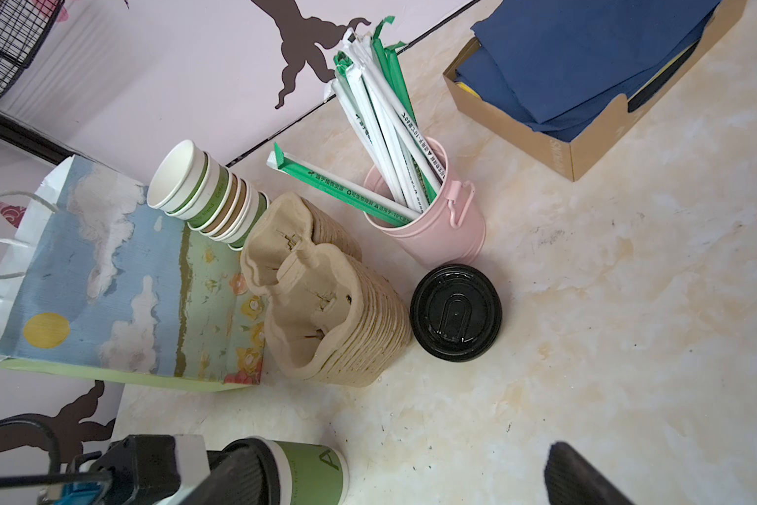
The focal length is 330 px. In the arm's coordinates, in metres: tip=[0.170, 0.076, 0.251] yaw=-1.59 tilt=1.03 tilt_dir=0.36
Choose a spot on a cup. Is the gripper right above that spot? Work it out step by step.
Cup: at (444, 236)
Spot straight below the gripper: (545, 449)
Offset right in the picture ≈ -0.046 m
Offset up in the picture ≈ 0.174 m
Picture right, in the arm's axes = (cos(yaw), sin(yaw)) = (cos(-1.59), sin(-1.59)) = (-0.019, -1.000)
Picture up, in the arm's axes = (-sin(yaw), cos(yaw)) = (1.000, -0.019)
Move = offset right · picture right + offset up · picture up = -0.046 · (-0.019, -1.000) + 0.174 · (1.000, -0.019) = (0.175, 0.043) m
Goal = tip + move = (0.170, 0.076) + (0.175, 0.043) = (0.345, 0.119) m
Length of the move = √(0.175² + 0.043²) = 0.180 m
Lined up (within 0.02 m)? 0.180 ≥ 0.02, so no
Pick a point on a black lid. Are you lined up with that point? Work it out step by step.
Black lid: at (454, 303)
Spot straight below the gripper: (545, 449)
Offset right in the picture ≈ -0.059 m
Offset up in the picture ≈ 0.127 m
Picture right, in the arm's axes = (cos(yaw), sin(yaw)) = (cos(-1.59), sin(-1.59)) = (-0.019, -1.000)
Picture up, in the arm's axes = (-sin(yaw), cos(yaw)) = (1.000, -0.019)
Move = offset right · picture right + offset up · picture up = -0.059 · (-0.019, -1.000) + 0.127 · (1.000, -0.019) = (0.128, 0.057) m
Goal = tip + move = (0.170, 0.076) + (0.128, 0.057) = (0.298, 0.133) m
Length of the move = √(0.128² + 0.057²) = 0.140 m
Lined up (within 0.02 m)? 0.140 ≥ 0.02, so no
